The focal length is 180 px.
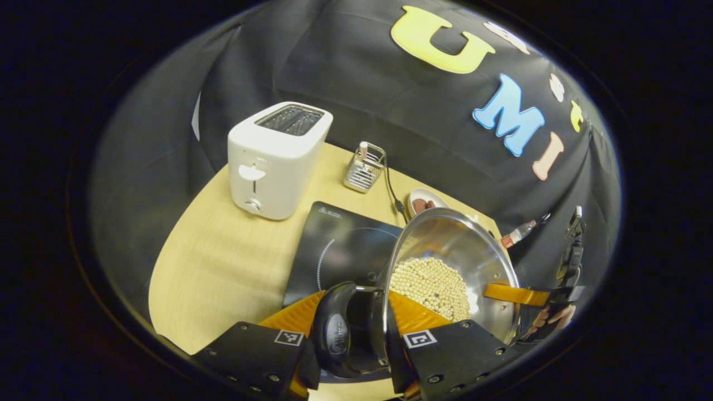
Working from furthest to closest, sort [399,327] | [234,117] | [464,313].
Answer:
1. [234,117]
2. [464,313]
3. [399,327]

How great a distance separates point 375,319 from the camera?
0.311ft

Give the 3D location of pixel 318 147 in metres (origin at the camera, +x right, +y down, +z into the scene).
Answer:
(-0.068, -0.119, 0.313)

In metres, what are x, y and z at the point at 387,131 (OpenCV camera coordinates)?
(0.108, -0.278, 0.550)

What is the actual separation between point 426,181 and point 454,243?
50.9 centimetres

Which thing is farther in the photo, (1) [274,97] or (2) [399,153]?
(2) [399,153]

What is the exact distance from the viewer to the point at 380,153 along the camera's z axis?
1.587 feet

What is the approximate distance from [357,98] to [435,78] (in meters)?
0.27

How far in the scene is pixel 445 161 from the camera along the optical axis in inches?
24.54

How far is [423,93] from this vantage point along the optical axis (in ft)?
1.41

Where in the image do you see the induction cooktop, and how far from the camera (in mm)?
(340, 251), 266 mm

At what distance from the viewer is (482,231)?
235mm

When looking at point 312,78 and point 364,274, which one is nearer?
point 364,274

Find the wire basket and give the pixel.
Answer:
(365,166)

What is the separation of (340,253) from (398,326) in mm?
194

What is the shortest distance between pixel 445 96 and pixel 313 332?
0.68m

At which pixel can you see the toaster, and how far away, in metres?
(276,159), 0.201 metres

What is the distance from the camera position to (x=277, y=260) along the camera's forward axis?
0.26 meters

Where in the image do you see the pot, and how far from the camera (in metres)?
(450, 261), 0.248 metres

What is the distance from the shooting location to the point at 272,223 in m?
0.30

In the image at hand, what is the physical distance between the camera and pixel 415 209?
0.49 m
